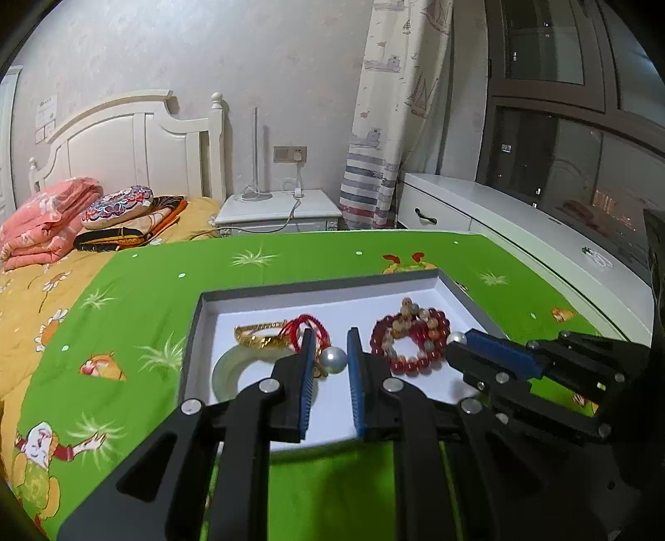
How far from the camera would you say the point at column 392, row 269 is (cm)? Just the number. -> 37.5
What depth does the camera see the point at column 543, row 301 at (cm)? Just the number. -> 31.4
How much distance separates the camera from the point at column 464, row 311 (cm)? Just the number. -> 27.2
Is the point at column 241, row 182 nearer to the point the photo was taken from than the point at column 341, row 303? -> nope
Which is closer: the point at column 178, row 297, the point at column 299, row 216? -> point at column 178, row 297
Measure the straight-line distance from the point at column 464, row 311 to the point at column 543, row 301. [cm] Just the number. -> 19.7
If I drew a straight line from the point at column 392, row 269 to the point at column 178, row 297, how long would it be (cm)? Just the number. -> 30.1
